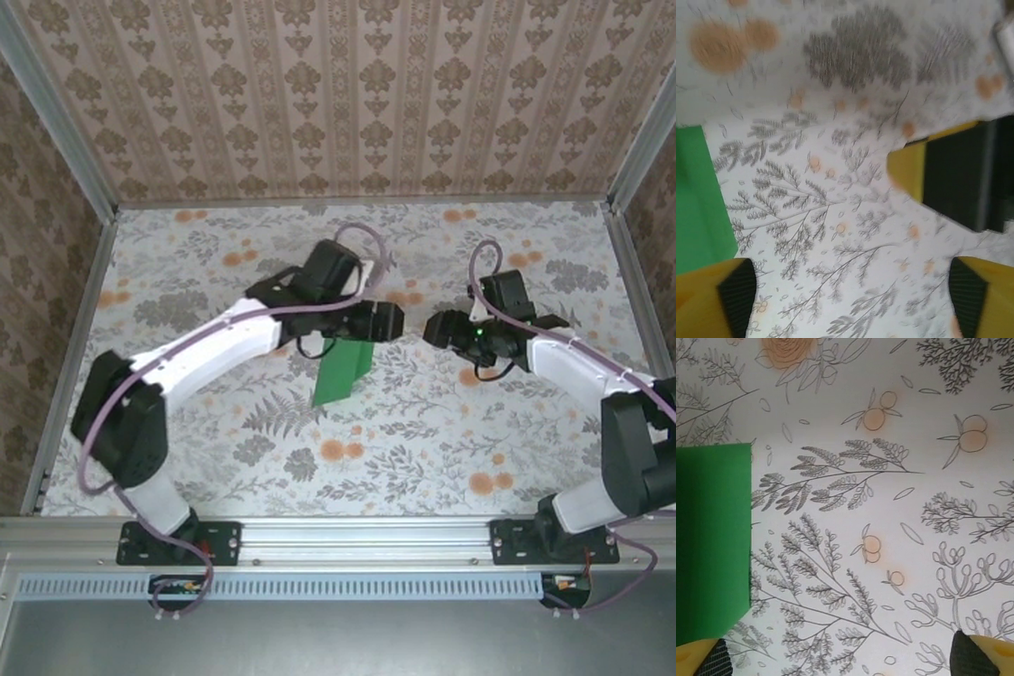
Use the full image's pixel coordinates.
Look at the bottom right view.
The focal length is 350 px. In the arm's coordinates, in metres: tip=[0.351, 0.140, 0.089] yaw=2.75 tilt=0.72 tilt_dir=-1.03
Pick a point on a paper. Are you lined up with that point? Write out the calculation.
Paper: pixel (694, 547)
Spot straight below the gripper: (941, 592)
Offset right in the image: about -0.177 m
Offset up in the image: about 0.012 m
Image right, in the arm's axes = (cos(yaw), sin(yaw)) = (cos(2.75), sin(2.75)) = (-0.924, 0.382)
Image up, in the arm's axes = (-sin(yaw), cos(yaw)) = (-0.382, -0.924)
Move = offset right * image right + offset up * image up = -0.177 * (-0.924, 0.382) + 0.012 * (-0.382, -0.924) = (0.159, -0.079) m
New position = tip + move = (0.351, 0.140) + (0.159, -0.079) = (0.510, 0.061) m
Distance to move = sqrt(0.159^2 + (-0.079)^2) = 0.178 m
Lined up (within 0.02 m)? 0.178 >= 0.02, so no
